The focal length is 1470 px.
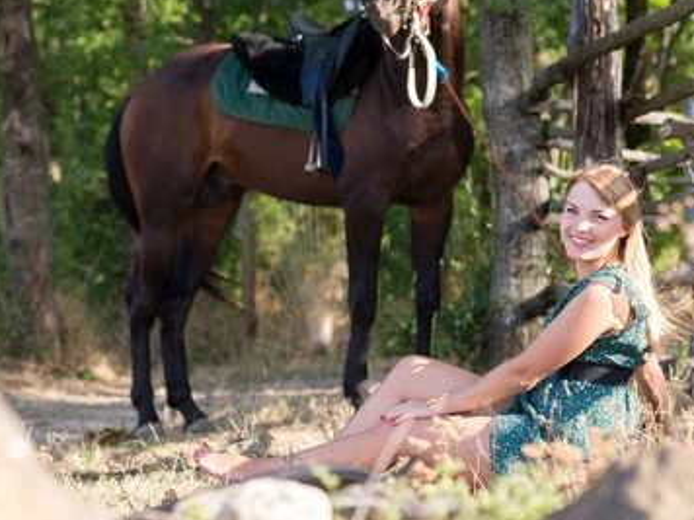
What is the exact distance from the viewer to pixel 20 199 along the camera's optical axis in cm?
1096

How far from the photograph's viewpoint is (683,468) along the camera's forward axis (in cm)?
254

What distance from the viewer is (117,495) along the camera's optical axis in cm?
516

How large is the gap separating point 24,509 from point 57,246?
10681 mm

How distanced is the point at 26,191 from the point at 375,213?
431 centimetres

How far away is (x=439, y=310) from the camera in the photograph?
7850 millimetres

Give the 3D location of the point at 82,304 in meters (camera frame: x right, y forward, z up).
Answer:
(-2.12, 11.82, -0.36)

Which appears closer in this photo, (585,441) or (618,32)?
(585,441)

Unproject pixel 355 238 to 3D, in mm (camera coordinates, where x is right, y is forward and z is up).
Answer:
(46, 7617, 112)

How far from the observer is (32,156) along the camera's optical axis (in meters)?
10.9

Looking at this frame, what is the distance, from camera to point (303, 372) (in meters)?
10.5

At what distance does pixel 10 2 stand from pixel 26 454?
28.8 feet

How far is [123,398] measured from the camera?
9.94 metres

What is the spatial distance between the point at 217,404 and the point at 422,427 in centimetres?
471

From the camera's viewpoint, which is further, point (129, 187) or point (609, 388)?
point (129, 187)

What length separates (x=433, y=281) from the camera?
25.9 feet

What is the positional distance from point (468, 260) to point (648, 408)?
515 centimetres

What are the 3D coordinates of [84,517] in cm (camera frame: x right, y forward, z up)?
(-45, 252, -44)

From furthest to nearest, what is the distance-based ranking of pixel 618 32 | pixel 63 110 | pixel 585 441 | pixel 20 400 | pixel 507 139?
1. pixel 63 110
2. pixel 20 400
3. pixel 507 139
4. pixel 618 32
5. pixel 585 441

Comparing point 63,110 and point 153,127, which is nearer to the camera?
point 153,127

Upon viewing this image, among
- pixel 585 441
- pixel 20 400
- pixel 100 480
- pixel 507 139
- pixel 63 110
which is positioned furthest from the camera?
pixel 63 110

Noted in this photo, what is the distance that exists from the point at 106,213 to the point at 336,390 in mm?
5023

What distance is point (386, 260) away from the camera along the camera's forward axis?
12197 mm
